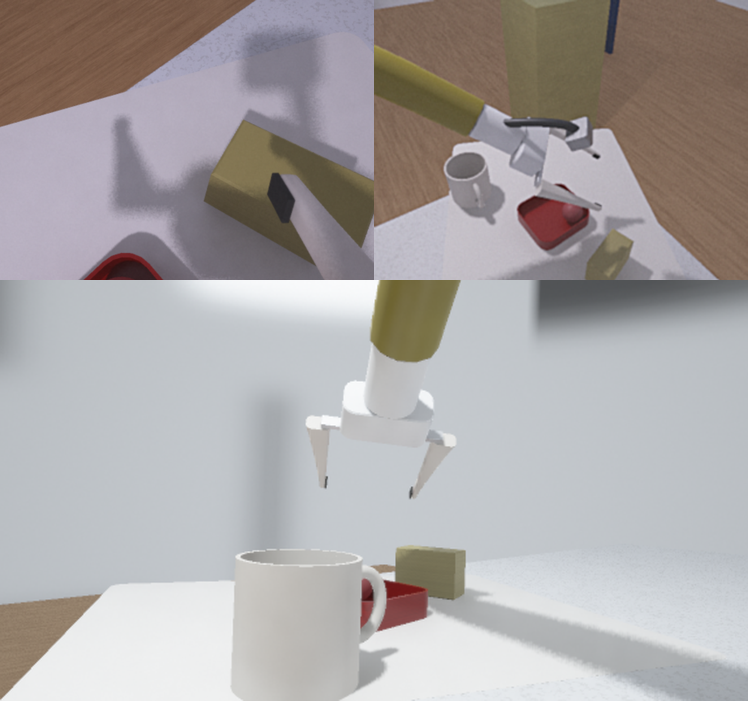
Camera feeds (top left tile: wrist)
How much lateral travel brings the tool tip in line with the block at (320, 175)?
[A] 110 mm left
[B] 110 mm right
[B]
how far forward must the claw go to be level with the block at (320, 175)
[A] 32 mm
[B] 108 mm
[C] 58 mm
[C]
